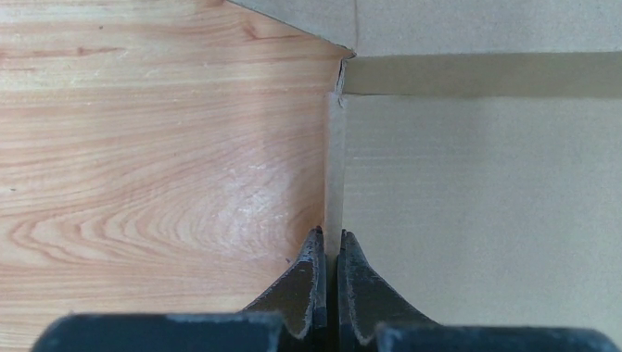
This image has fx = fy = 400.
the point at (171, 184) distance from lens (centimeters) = 19.2
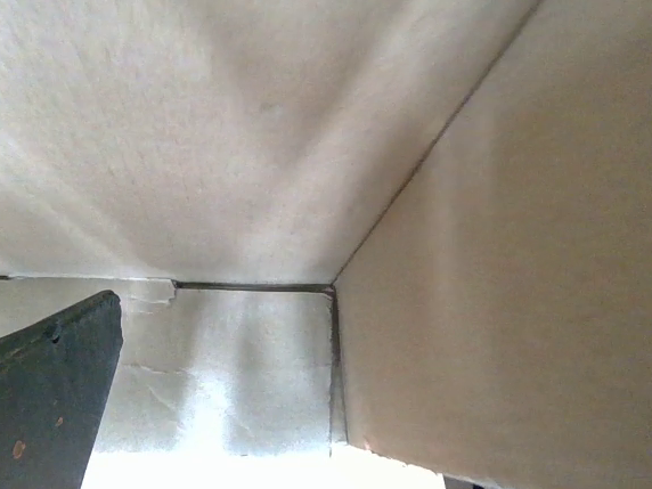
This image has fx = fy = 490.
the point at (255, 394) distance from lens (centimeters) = 18.5
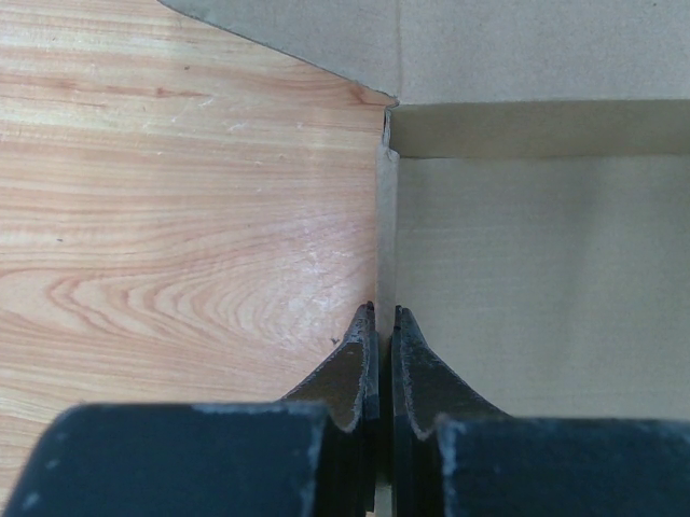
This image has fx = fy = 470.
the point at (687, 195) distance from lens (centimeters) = 16.4
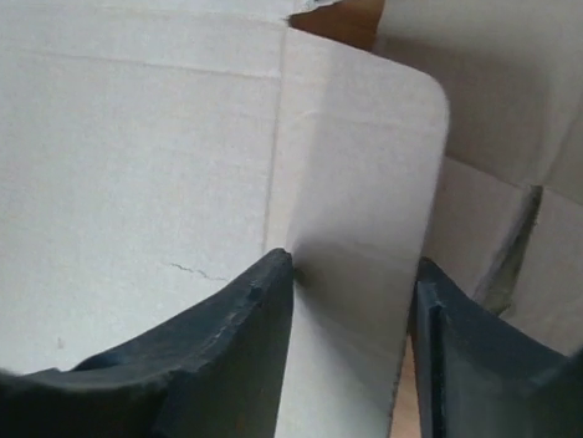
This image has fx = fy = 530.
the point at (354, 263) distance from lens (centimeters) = 13.6
